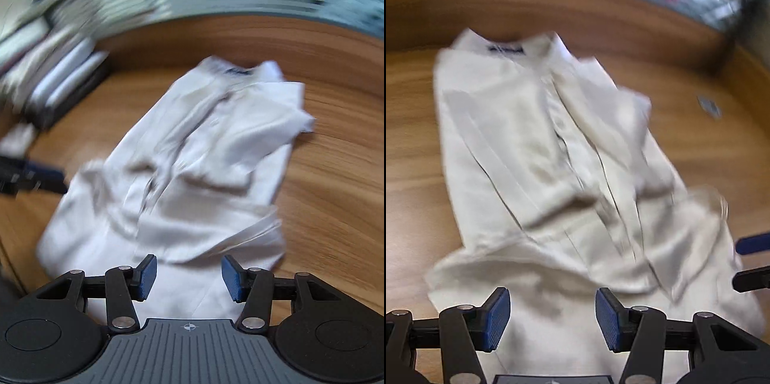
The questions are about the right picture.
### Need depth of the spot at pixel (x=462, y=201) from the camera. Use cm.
Roughly 22 centimetres.

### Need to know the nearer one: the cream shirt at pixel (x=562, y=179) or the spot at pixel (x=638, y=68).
The cream shirt at pixel (x=562, y=179).

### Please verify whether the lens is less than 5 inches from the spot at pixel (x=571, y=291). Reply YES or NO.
NO.

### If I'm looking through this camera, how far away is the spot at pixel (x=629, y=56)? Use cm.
Roughly 52 centimetres.

